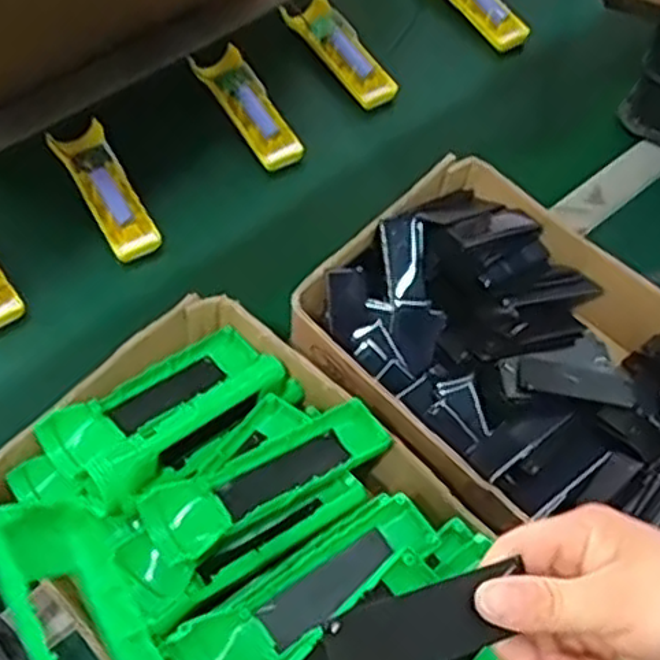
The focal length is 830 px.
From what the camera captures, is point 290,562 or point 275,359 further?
point 275,359

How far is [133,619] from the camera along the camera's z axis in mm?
307

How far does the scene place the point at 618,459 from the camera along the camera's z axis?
0.58 m

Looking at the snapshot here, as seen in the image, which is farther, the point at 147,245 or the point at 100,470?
the point at 147,245

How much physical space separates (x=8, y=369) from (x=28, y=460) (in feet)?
0.52

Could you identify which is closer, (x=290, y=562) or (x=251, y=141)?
(x=290, y=562)

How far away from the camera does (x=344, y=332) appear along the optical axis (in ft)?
2.12

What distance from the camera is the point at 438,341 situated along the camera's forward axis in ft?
2.09

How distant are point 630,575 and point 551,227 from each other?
0.42 meters

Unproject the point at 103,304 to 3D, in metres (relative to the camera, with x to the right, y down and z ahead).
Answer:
(-0.200, -0.022, 0.743)

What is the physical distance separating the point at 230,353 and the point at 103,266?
7.40 inches

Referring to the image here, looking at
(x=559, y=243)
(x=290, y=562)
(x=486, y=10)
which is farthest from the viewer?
(x=486, y=10)

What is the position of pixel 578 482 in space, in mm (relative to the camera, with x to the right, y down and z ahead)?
(177, 109, 583)

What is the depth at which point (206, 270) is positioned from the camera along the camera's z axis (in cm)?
77.6

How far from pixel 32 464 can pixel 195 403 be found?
0.12 metres

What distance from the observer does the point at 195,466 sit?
54.7 centimetres

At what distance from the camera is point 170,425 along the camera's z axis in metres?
0.55

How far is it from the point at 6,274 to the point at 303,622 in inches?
16.58

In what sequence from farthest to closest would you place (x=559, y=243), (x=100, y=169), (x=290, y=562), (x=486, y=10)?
(x=486, y=10) > (x=100, y=169) > (x=559, y=243) > (x=290, y=562)

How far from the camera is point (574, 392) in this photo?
609 mm

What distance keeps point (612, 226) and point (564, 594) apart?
549 mm

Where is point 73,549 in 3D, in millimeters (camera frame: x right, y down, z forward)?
(-99, 85, 320)

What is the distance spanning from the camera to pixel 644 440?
0.58 m
